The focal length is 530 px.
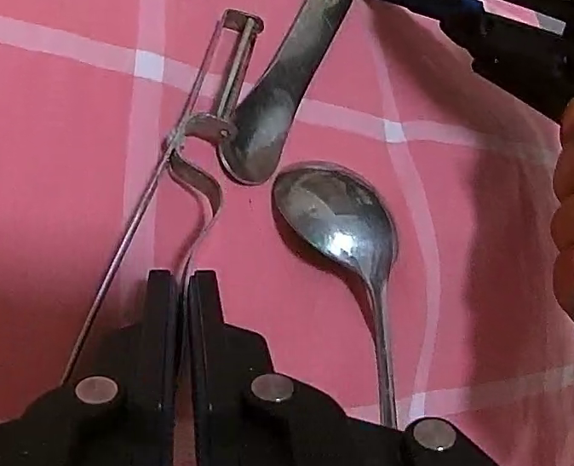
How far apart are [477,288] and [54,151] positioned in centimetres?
14.9

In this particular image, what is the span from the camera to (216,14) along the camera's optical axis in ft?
0.508

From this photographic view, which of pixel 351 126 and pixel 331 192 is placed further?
pixel 351 126

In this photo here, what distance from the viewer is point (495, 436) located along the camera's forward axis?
17.4 centimetres

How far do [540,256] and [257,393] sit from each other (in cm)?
17.5

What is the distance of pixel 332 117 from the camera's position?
17.1 centimetres

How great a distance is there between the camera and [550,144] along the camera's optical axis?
244 mm

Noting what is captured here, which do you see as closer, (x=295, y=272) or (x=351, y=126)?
(x=295, y=272)

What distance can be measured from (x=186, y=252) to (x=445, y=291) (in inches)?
3.72

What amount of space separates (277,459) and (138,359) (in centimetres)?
3.1

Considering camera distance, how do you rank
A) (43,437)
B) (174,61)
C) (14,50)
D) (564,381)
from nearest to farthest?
(43,437) < (14,50) < (174,61) < (564,381)

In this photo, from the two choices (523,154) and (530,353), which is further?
(523,154)

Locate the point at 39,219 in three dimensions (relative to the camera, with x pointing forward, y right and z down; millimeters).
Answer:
(106, -54, -2)

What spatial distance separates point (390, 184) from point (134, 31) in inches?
3.80

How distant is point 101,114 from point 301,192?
0.193 feet

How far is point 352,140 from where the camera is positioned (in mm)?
173

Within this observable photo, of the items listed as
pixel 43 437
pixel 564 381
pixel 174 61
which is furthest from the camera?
pixel 564 381

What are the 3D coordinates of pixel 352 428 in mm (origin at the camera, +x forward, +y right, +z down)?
(76, 11, 30)

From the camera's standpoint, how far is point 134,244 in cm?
11.9

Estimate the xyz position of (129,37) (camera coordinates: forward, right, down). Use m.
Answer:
(0.133, -0.043, -0.054)

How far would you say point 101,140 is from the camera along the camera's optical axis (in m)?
0.120

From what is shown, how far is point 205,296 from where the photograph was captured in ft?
0.360

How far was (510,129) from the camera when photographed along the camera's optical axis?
227mm
